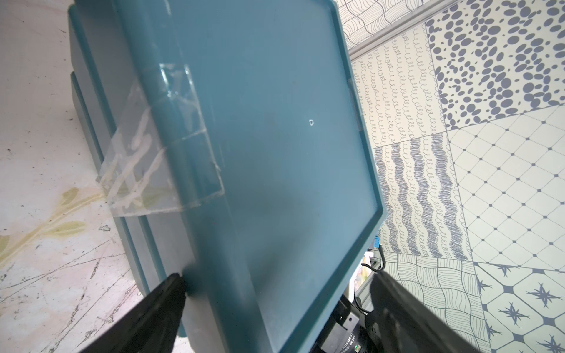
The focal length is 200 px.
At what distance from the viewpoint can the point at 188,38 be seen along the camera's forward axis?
0.266 feet

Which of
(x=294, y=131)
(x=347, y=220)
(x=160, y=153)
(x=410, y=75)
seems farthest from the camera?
(x=410, y=75)

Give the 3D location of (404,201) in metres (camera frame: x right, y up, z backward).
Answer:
(0.425, -0.093, -0.668)

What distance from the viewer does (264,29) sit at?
0.375 ft

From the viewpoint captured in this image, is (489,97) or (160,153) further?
(489,97)

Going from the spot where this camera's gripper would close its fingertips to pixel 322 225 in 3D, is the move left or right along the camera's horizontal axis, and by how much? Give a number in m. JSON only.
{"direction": "right", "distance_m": 0.029}

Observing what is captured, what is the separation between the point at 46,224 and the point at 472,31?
2.989 feet

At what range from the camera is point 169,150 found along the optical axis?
71 mm

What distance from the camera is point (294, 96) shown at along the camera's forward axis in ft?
0.43

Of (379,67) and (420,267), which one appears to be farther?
(379,67)

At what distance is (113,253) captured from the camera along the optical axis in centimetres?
22.0

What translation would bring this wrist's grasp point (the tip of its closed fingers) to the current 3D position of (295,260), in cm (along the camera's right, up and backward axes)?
(0.9, 0.4, -1.5)

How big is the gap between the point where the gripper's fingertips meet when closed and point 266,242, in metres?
0.02

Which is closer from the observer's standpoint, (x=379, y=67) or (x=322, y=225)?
(x=322, y=225)

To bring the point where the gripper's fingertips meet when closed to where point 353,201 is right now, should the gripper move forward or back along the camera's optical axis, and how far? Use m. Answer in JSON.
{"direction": "forward", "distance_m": 0.071}

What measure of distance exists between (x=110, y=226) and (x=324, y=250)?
0.24 metres

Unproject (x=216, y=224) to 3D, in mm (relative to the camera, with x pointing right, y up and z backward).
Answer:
(-23, -18, -74)

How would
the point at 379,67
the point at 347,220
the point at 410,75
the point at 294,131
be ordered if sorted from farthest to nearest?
the point at 379,67 > the point at 410,75 > the point at 347,220 > the point at 294,131

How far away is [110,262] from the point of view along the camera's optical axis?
0.22 meters

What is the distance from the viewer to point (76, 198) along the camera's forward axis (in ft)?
0.68

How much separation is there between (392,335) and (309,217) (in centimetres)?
6.2

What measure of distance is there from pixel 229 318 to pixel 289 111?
0.10 metres

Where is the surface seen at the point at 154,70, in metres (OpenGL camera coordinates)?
(-0.043, 0.033, -0.069)

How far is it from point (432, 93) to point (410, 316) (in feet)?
2.38

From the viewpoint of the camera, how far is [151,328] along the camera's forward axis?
0.07 meters

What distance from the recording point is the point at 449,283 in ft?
1.96

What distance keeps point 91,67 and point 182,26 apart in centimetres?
8.1
